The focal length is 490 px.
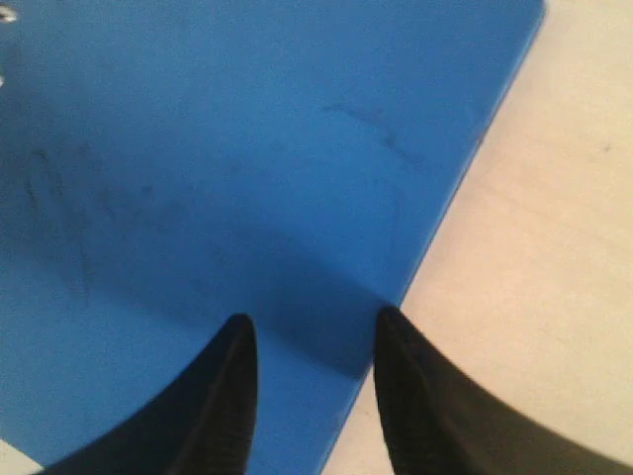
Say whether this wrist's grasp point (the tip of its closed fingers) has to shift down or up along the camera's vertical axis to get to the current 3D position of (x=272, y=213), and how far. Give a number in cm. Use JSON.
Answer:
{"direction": "up", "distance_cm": 3.5}

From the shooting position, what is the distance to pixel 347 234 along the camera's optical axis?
0.429 feet

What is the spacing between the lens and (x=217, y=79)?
0.138m

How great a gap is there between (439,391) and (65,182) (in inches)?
5.42

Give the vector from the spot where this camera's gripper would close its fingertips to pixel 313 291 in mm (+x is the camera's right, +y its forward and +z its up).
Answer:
(-2, 16, 13)

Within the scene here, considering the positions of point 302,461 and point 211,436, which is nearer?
point 211,436

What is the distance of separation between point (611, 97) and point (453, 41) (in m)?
0.036

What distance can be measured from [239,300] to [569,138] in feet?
0.319

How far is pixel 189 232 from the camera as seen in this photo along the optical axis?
0.150 metres

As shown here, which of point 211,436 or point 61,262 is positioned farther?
point 61,262

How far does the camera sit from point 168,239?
0.503 ft

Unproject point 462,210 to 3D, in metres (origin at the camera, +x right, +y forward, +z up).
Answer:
(0.037, 0.121, 0.002)

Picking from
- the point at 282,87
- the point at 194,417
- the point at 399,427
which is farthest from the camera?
the point at 282,87

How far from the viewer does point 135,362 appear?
165 mm

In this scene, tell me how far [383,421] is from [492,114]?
76 mm

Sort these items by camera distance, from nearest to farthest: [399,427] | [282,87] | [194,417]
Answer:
[194,417] < [399,427] < [282,87]

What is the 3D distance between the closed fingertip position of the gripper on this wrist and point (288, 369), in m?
0.025

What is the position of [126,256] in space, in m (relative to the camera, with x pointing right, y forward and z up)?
(-0.062, 0.160, -0.013)

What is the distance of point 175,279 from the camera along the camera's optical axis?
0.154 m

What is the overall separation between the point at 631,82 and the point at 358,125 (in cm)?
6.0

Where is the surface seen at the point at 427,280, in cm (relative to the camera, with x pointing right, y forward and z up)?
(2.9, 12.6, -1.6)

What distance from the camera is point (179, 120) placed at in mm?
145

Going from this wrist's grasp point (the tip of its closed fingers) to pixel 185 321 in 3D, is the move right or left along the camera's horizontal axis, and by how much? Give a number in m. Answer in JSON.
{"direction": "left", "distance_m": 0.043}

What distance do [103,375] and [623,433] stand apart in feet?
0.511

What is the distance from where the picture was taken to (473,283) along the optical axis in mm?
122

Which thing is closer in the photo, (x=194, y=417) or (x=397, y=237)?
(x=194, y=417)

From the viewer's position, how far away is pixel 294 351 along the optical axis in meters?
0.140
